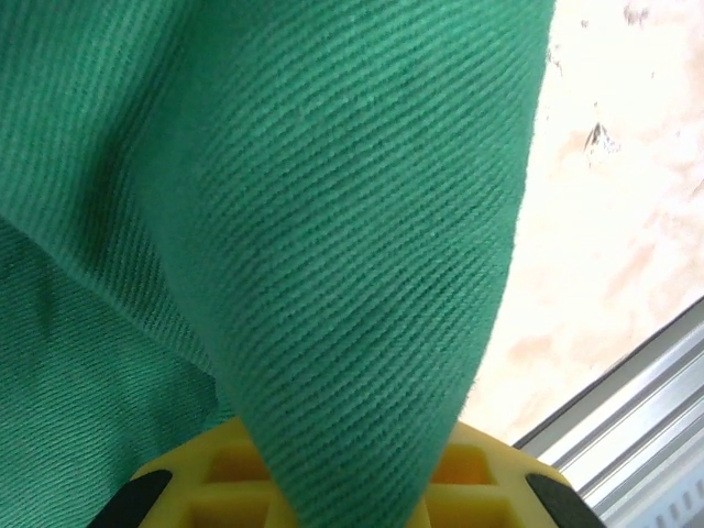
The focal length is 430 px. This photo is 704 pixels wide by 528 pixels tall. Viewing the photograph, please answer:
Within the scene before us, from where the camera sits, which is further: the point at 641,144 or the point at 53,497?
the point at 641,144

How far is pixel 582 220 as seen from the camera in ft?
0.573

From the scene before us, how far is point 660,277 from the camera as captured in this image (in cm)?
19.9

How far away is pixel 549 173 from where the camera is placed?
0.536ft

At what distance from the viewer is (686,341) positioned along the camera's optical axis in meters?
0.218

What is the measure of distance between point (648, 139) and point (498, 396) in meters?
0.123

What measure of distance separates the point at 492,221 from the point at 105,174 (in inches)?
2.78

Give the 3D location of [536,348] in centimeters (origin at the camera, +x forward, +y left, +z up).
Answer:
(18.6, -8.2, -3.5)

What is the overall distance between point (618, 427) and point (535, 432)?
5.3 centimetres

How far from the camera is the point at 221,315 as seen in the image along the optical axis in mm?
63

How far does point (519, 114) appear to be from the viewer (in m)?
0.063

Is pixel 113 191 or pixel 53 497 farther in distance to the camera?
pixel 53 497

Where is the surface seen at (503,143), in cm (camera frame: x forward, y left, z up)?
(6.2, -2.3, 1.8)

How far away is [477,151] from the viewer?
6.0 centimetres

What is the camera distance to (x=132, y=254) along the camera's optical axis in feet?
0.286

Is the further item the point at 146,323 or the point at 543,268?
the point at 543,268

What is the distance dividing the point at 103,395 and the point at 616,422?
0.230 meters

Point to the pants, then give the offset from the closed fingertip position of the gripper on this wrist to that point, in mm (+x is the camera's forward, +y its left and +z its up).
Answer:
[330, 219], offset (-36, 3, 41)
